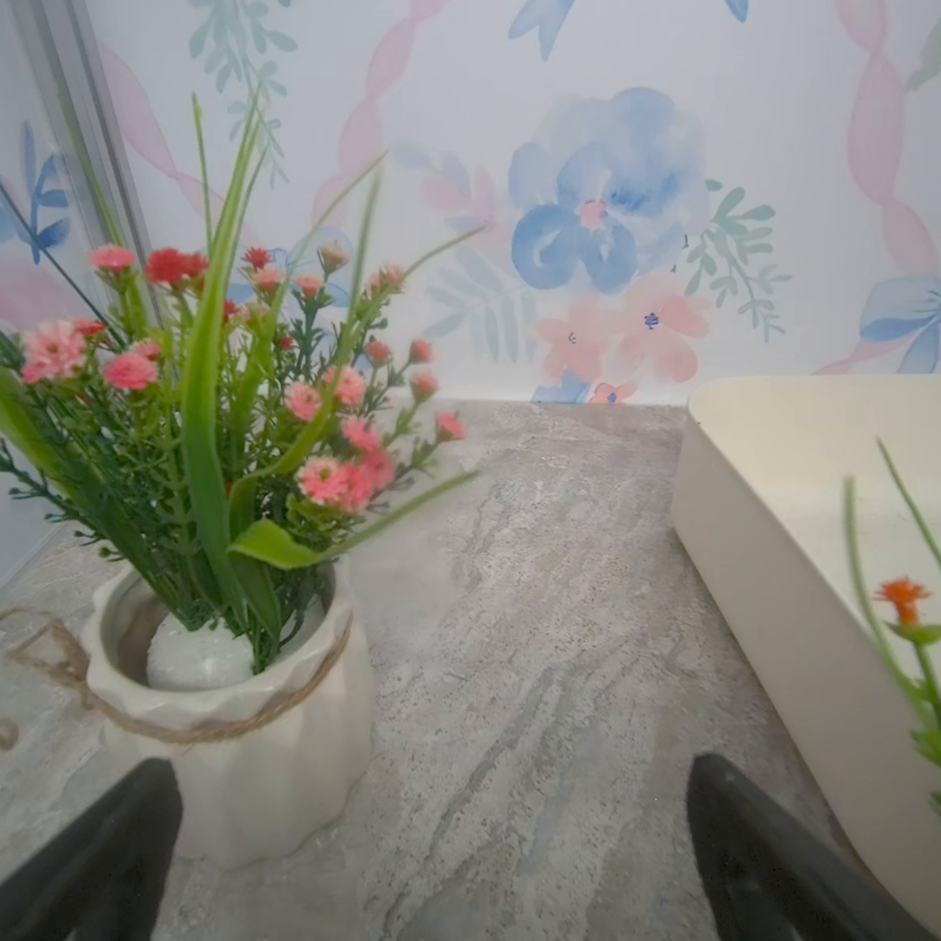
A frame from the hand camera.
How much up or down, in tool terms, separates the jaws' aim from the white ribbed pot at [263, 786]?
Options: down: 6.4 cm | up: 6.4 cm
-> down: 6.4 cm
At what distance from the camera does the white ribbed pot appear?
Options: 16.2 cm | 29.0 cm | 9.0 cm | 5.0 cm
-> 16.2 cm
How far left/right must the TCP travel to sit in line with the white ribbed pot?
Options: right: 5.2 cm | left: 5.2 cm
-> left: 5.2 cm
